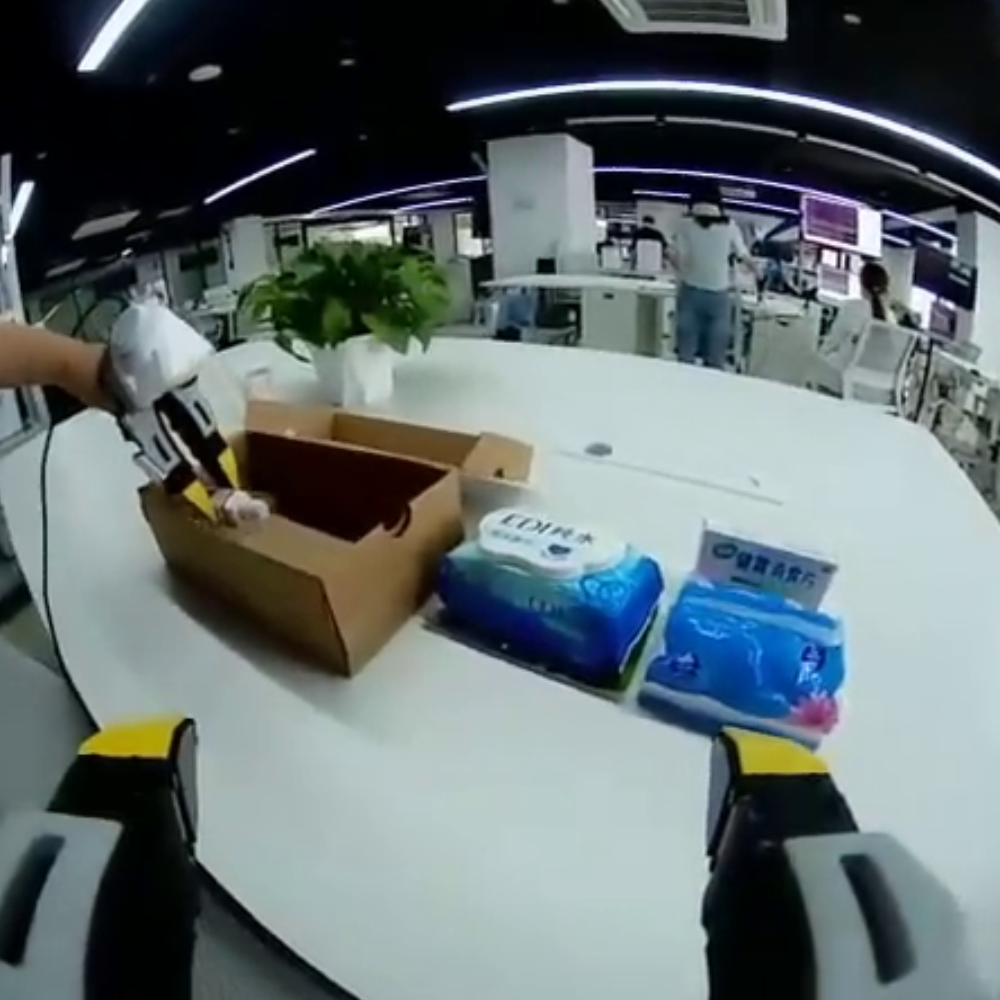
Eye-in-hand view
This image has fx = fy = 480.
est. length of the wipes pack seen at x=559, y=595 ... 147 millimeters
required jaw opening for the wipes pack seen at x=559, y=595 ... 99 millimeters
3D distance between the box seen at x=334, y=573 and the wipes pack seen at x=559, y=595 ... 138 millimeters
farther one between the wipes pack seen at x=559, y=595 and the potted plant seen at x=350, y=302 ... the potted plant
